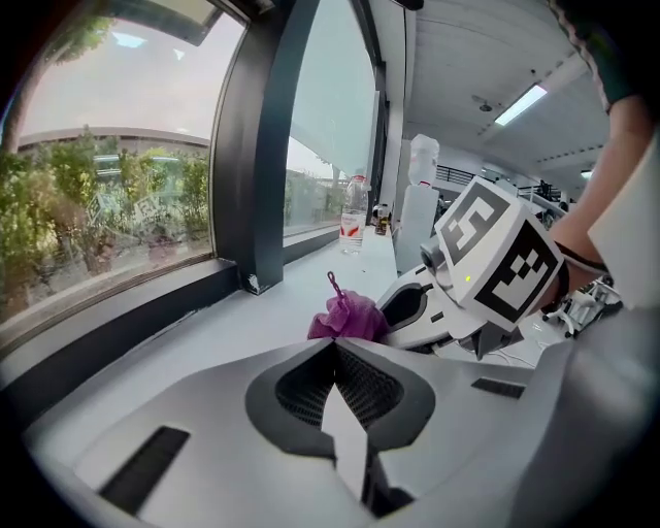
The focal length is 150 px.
[request] How far from the camera would you say the surface at 330,225 is? Report lengths in inches. Return JSON.
[reply] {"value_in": 35.0}
[request] I'm checking: the surface at 444,260 further than 3 in from the camera? Return JSON.
[reply] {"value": true}
[request] How much is the distance from the surface at 466,199 to the surface at 330,225? Report lengths in inches. Return JSON.
[reply] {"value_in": 32.2}
[request] Taking depth into account, what's the distance between the surface at 261,277 and the surface at 406,281? Report lengths in inches. Return JSON.
[reply] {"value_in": 9.0}
[request] Quick one: depth of the surface at 411,192? Report lengths in inches. Return JSON.
[reply] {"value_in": 51.4}
